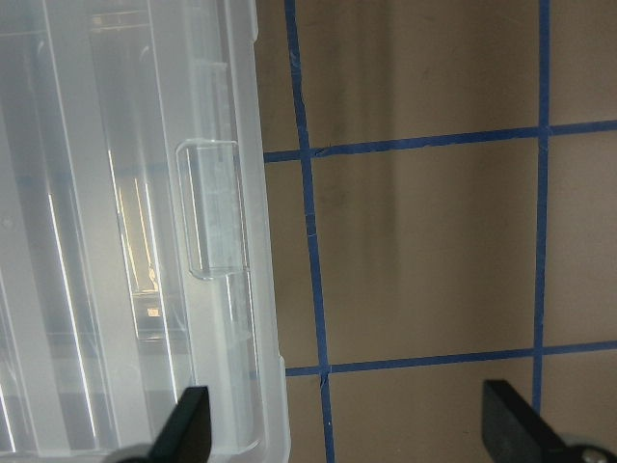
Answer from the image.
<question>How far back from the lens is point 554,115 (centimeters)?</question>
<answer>43.6 cm.</answer>
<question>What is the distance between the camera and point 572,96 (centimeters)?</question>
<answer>Depth: 43.2 cm.</answer>
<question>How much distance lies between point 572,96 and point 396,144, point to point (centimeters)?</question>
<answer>Best guess: 17.4 cm.</answer>
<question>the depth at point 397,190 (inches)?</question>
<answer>It's 17.8 in away.</answer>
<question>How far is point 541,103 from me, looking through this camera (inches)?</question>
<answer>I'd estimate 17.1 in.</answer>
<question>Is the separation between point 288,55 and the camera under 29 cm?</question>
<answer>No</answer>
